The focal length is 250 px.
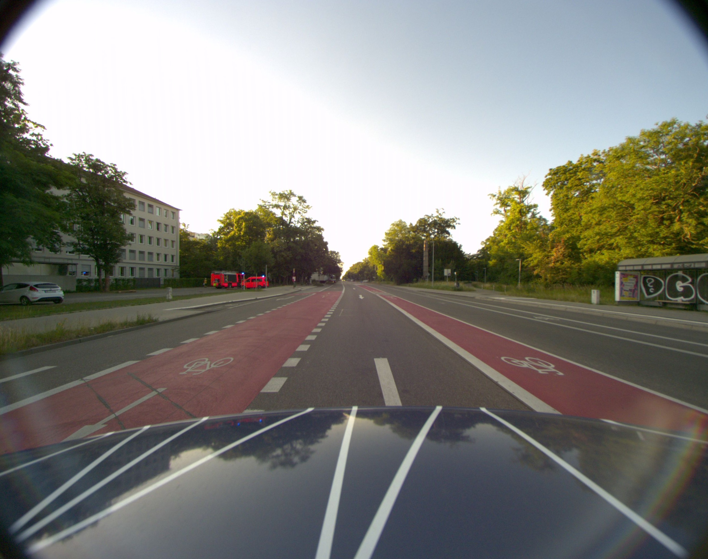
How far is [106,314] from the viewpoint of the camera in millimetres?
11628

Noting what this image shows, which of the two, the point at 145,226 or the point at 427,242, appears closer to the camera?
the point at 145,226

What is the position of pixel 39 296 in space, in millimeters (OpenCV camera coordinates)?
(-19375, 857, 15243)

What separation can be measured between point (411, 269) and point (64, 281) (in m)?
59.6

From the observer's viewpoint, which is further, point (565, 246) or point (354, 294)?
point (565, 246)

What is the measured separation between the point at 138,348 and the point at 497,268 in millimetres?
67890

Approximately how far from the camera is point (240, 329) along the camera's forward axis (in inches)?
348

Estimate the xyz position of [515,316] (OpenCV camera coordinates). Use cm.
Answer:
(756, 162, 1179)

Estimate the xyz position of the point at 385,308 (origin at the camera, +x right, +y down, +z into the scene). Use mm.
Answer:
(1699, 1476, 14031)

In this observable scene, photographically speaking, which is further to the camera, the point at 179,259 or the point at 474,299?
the point at 179,259

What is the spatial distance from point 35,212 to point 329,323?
19219 millimetres

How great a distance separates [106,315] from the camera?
11.4m

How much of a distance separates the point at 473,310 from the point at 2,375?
16213 millimetres

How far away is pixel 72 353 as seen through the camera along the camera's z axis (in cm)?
626

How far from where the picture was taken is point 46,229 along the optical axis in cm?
1601

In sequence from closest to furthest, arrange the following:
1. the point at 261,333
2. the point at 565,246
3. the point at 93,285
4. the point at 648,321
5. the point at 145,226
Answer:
1. the point at 261,333
2. the point at 648,321
3. the point at 565,246
4. the point at 93,285
5. the point at 145,226

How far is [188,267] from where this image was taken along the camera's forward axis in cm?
5302

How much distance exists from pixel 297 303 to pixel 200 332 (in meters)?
9.60

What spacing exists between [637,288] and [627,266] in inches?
73.7

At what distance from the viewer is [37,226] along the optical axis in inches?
615

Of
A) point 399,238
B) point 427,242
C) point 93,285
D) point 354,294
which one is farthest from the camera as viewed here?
point 399,238

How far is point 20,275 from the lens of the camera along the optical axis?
84.7 ft

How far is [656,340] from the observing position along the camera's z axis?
7381 mm
